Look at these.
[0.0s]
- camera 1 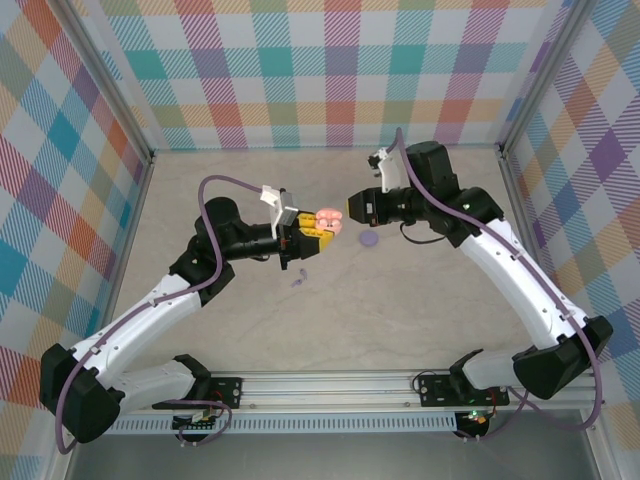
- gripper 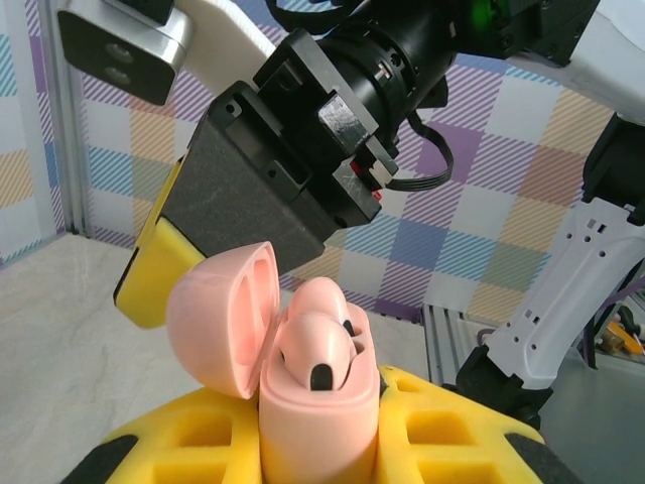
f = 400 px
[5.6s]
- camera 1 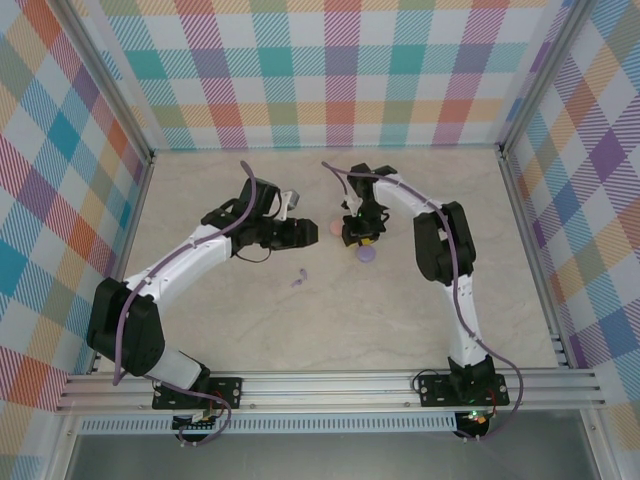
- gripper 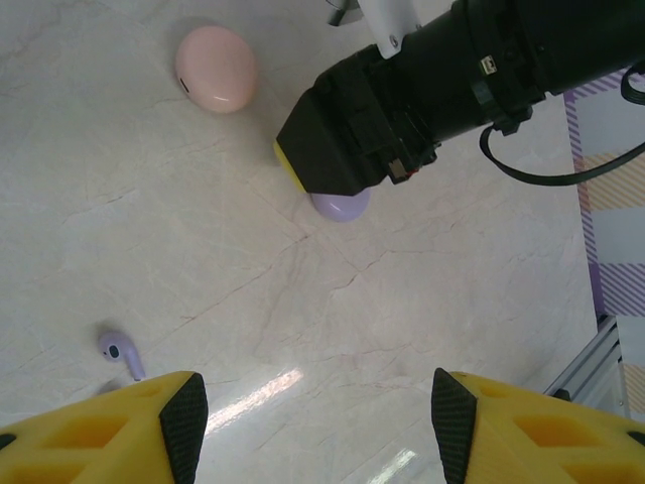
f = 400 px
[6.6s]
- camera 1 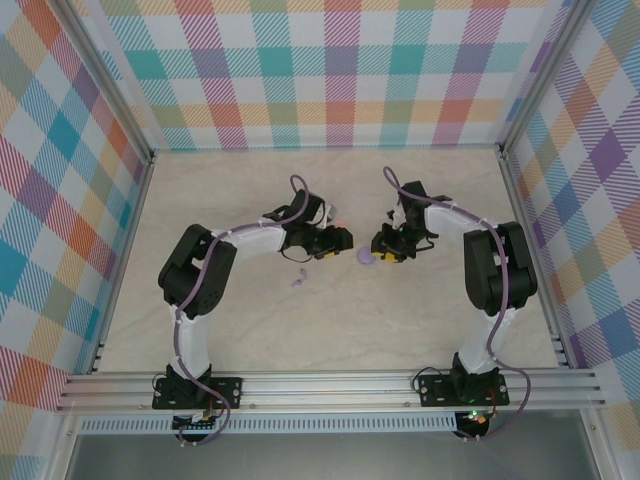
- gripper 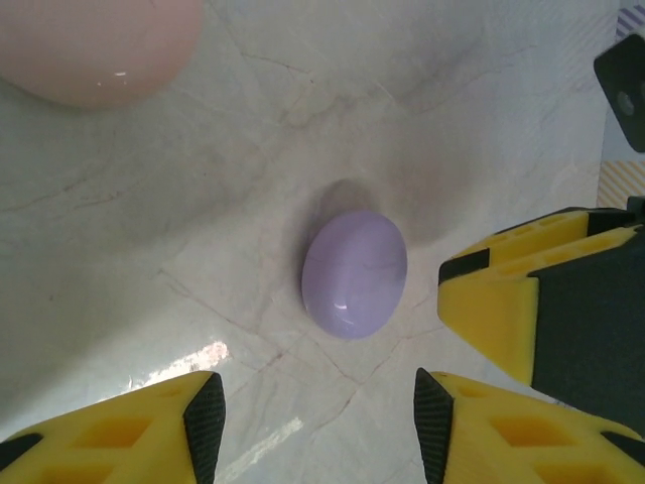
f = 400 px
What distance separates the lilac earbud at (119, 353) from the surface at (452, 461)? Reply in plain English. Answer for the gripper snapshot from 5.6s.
Just about 17.6 cm.
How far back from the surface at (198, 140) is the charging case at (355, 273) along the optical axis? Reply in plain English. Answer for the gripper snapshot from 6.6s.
Around 2.8 cm deeper.
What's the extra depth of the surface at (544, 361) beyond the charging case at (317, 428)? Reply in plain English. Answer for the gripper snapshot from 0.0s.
33.3 cm more distance.
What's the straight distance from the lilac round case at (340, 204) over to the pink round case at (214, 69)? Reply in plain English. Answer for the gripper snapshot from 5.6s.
Roughly 11.7 cm in a straight line.
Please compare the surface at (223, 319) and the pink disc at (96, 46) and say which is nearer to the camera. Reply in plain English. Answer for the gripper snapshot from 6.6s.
the pink disc at (96, 46)
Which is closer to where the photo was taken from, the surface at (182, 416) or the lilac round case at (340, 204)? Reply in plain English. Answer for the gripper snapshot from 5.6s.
The surface at (182, 416), I think.
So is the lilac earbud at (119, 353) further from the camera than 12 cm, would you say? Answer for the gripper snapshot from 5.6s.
Yes
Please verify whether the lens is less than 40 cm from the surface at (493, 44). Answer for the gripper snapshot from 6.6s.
Yes
